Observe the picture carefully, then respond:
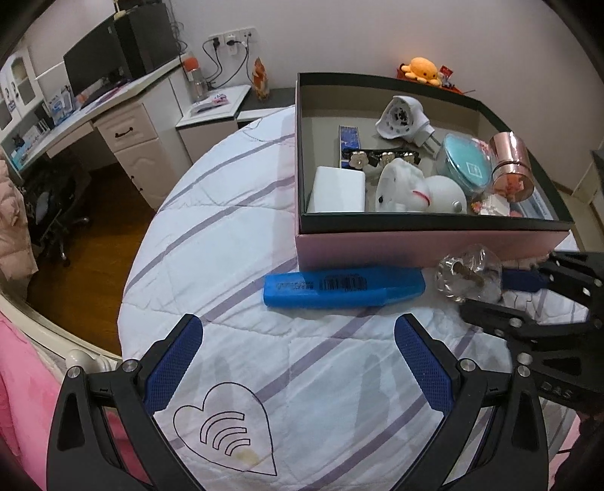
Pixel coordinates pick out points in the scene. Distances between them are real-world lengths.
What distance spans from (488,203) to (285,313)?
0.19 m

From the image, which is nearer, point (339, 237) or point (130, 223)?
point (339, 237)

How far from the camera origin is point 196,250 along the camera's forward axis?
6.49 inches

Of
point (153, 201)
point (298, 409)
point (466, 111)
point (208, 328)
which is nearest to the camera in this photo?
point (298, 409)

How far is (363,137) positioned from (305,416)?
256mm

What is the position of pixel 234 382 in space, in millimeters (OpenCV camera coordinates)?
(-36, 78, 116)

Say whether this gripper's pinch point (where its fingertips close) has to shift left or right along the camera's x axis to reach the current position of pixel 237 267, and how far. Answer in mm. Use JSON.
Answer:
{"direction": "left", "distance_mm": 40}

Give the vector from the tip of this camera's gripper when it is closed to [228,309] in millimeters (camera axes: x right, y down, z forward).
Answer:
(-43, 4, 10)

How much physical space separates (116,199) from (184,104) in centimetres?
91.4

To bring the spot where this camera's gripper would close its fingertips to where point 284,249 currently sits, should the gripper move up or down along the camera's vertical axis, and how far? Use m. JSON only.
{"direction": "up", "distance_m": 0.034}

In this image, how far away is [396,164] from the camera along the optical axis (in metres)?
0.13

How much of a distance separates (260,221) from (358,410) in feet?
0.48

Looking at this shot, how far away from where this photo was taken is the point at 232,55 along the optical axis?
0.84m

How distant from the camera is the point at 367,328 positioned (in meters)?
0.13

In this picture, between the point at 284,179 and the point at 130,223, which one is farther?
the point at 130,223

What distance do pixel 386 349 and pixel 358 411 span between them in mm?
41

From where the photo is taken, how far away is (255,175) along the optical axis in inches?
8.04

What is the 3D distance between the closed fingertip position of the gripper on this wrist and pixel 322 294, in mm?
18

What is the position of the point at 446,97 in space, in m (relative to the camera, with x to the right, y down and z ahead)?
(0.209, -0.211, 0.222)

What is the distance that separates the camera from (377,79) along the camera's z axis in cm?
22.2

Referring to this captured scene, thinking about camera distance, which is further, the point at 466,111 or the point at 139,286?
the point at 466,111

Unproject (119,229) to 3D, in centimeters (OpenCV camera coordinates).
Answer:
(-109.8, -12.0, 113.2)

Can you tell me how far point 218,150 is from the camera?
0.766ft

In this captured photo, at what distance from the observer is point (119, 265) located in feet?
3.28

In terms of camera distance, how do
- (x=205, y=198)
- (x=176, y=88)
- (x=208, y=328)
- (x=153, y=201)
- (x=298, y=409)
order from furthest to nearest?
(x=153, y=201), (x=176, y=88), (x=205, y=198), (x=208, y=328), (x=298, y=409)

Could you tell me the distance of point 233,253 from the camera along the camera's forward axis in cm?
16.2

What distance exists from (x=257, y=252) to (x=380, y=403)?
5.02 inches
